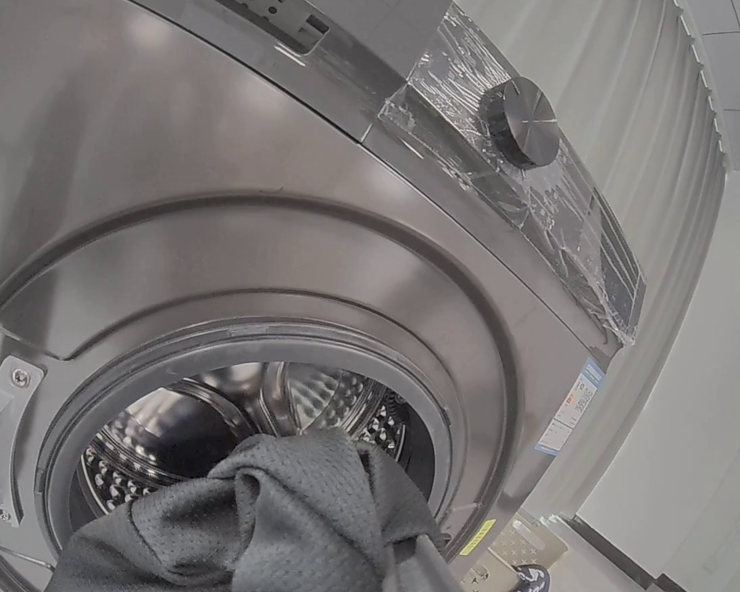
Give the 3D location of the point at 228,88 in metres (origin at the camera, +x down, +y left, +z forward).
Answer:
(-0.094, 0.062, 0.137)

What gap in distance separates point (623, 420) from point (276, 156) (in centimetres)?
236.7

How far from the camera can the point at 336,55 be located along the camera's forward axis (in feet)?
0.49

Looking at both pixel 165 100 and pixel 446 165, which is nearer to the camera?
pixel 165 100

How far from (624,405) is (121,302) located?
7.519 feet

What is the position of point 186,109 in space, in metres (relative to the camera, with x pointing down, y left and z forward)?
(-0.083, 0.079, 0.133)

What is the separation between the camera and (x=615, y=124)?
1.04 meters

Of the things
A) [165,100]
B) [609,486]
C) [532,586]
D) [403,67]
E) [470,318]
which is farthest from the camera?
[609,486]

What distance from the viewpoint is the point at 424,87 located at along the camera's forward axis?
0.17 m

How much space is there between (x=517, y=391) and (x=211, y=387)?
392 millimetres

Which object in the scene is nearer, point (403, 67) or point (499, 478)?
point (403, 67)

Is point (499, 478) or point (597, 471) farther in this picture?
point (597, 471)

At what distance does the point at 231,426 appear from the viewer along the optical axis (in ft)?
1.59

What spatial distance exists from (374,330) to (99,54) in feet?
0.67

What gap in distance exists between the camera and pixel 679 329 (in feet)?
5.97

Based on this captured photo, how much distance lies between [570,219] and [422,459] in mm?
230

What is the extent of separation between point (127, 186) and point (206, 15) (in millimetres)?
85

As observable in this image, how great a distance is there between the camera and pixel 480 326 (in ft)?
0.82

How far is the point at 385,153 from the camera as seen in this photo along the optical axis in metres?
0.18

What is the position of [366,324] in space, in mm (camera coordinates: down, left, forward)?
(17, 2, 214)

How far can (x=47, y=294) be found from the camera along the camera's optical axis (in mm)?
130

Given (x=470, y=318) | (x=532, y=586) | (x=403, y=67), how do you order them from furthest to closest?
(x=532, y=586)
(x=470, y=318)
(x=403, y=67)

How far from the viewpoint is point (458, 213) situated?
204 millimetres
